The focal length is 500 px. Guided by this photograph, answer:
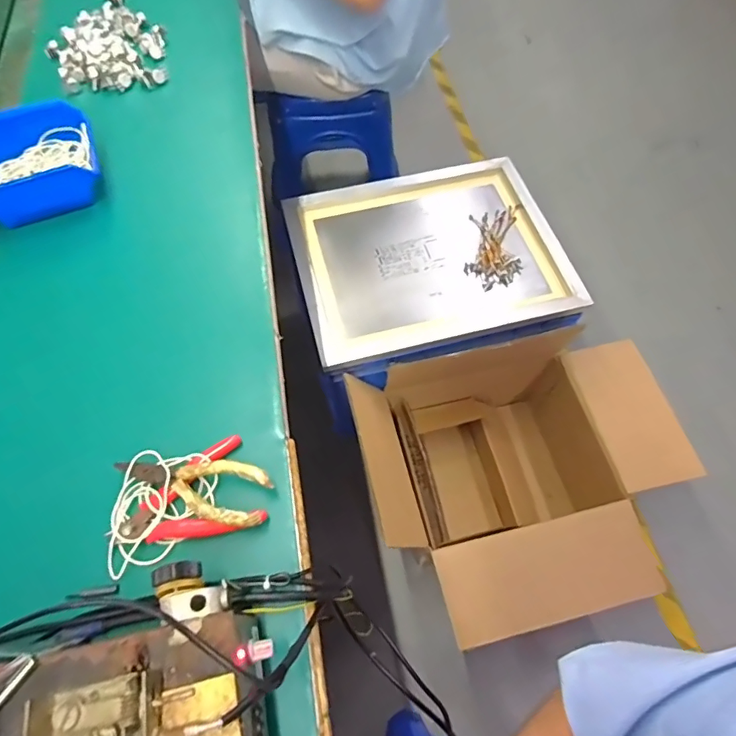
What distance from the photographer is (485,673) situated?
95.1 cm

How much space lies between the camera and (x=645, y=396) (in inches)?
39.11

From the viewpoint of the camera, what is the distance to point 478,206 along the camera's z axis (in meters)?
1.08

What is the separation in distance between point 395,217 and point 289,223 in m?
0.23

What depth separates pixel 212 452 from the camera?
0.42 m

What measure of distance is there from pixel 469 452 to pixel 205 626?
0.92m

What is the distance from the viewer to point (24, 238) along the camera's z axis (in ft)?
1.80

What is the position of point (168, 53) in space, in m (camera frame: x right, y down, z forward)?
(-0.286, -0.450, 0.712)

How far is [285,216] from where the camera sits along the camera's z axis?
102.8 centimetres

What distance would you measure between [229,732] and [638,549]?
884 mm

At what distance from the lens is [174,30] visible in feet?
2.39

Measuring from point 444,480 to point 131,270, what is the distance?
793mm

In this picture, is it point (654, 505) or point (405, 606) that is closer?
point (405, 606)

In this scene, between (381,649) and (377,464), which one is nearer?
(377,464)

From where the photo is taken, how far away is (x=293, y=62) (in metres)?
0.98

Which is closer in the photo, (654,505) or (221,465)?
(221,465)

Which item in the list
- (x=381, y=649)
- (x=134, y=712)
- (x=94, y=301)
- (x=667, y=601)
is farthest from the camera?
(x=667, y=601)

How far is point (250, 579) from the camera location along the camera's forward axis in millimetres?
364

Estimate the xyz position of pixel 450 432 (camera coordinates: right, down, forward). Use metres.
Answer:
(0.192, 0.151, 1.163)

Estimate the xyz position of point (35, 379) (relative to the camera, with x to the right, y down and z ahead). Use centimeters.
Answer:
(-33.5, 1.1, 50.2)

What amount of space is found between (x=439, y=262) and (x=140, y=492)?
0.75m

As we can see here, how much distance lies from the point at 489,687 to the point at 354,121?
121.9cm

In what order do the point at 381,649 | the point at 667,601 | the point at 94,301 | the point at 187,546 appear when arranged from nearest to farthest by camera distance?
1. the point at 187,546
2. the point at 94,301
3. the point at 381,649
4. the point at 667,601
